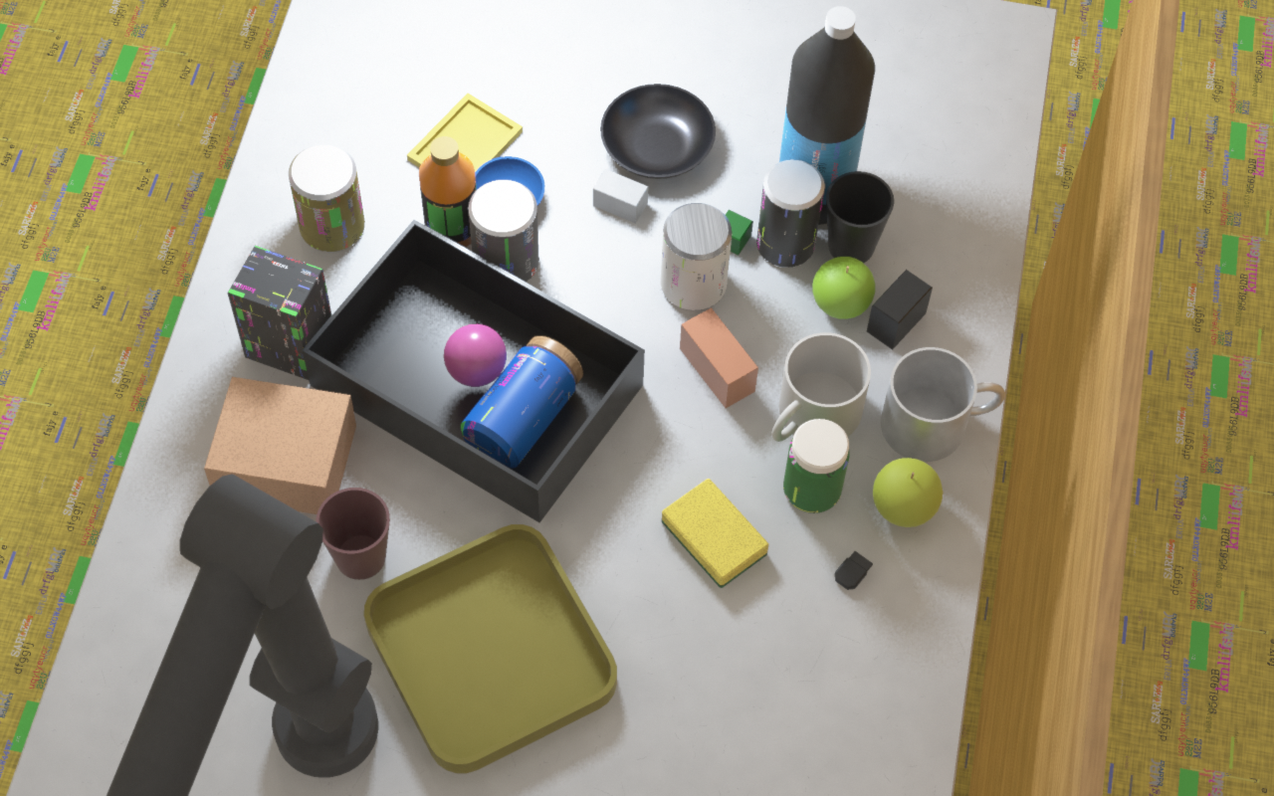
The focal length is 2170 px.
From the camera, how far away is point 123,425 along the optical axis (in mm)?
3067

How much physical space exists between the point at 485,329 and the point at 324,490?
0.239 meters

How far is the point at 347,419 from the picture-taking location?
89.40 inches

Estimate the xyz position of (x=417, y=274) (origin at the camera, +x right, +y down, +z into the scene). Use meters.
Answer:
(-0.244, -0.138, 2.416)

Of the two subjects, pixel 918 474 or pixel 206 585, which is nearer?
pixel 206 585

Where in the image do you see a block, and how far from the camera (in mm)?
(899, 309), 2341 mm

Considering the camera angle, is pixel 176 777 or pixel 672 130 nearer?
pixel 176 777

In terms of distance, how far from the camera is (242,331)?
2.311 m

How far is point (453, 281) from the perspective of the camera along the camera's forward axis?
2.413 metres

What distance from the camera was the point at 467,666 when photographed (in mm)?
2186

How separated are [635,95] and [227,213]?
487mm

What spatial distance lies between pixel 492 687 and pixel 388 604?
141mm

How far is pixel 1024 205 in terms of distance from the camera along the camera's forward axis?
2.481 m

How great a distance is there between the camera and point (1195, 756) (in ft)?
9.357

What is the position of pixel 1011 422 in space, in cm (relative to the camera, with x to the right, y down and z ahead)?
(53.5, 3.5, 309.5)

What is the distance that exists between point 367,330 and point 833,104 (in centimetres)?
56.3

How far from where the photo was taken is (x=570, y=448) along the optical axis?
7.322 feet

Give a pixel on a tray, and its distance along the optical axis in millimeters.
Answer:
(490, 648), 2197 millimeters

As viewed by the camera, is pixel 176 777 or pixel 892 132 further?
pixel 892 132
